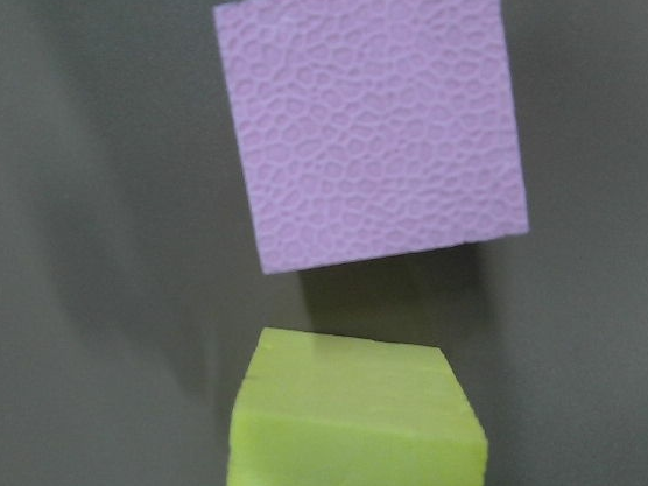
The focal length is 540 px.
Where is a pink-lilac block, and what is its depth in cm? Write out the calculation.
Location: (375, 149)
Edges: (237, 138), (512, 93)
Size in the image = √((512 - 237)² + (138 - 93)²) = 279 px
Physical size ≈ 6.1 cm
Depth = focal length × physical size / size in the image = 540 × 6.1 / 279 = 11.8 cm
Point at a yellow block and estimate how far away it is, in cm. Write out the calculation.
Location: (351, 428)
Edges: (232, 413), (474, 413)
Size in the image = 474 - 232 = 242 px
Physical size ≈ 6.3 cm
Depth = focal length × physical size / size in the image = 540 × 6.3 / 242 = 14.1 cm
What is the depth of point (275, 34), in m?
0.12
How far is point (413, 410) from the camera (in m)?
0.14
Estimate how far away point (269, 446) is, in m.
0.13
